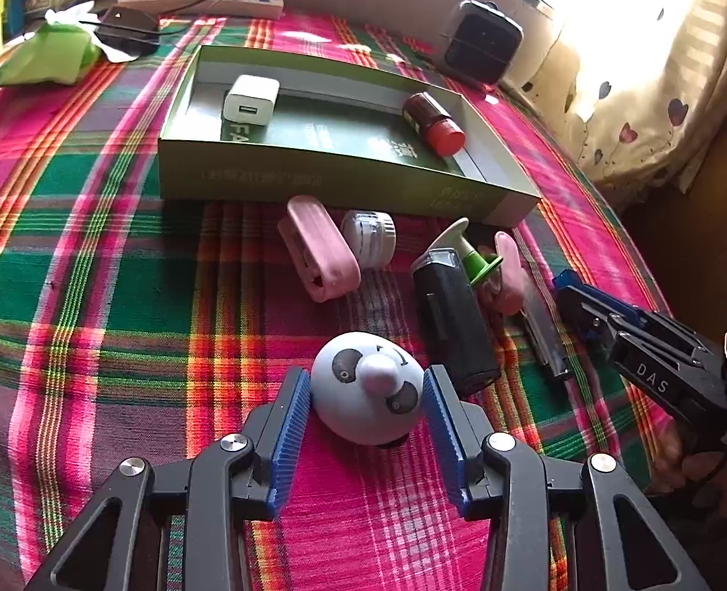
Pixel (88, 249) is how far from the camera?
12.4 centimetres
Give me the depth of pixel (455, 286).
15.2 centimetres
Pixel (163, 157) — depth?
12.9 centimetres
Of pixel (577, 459) and pixel (512, 12), which sits deeper in the scene?
pixel (512, 12)
